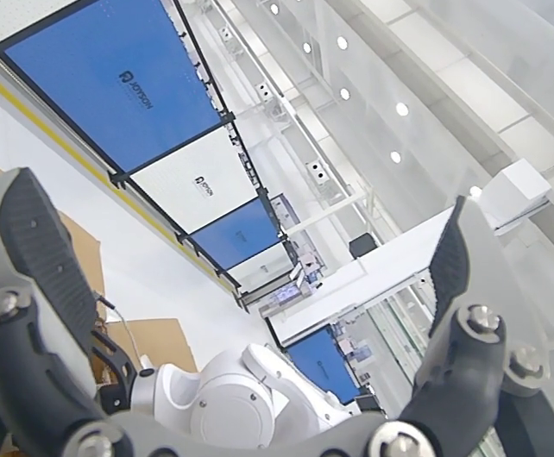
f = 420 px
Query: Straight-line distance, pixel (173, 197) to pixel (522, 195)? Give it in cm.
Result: It comes to 410.1 cm.
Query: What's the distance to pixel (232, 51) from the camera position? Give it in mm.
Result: Approximately 7991 mm.
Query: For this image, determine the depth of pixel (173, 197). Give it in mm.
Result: It's roughly 3872 mm from the lens.
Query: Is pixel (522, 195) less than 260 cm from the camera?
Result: nope
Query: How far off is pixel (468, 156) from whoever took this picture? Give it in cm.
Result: Roughly 615.6 cm.
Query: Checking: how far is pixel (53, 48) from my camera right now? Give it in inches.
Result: Somewhere near 86.4 in.
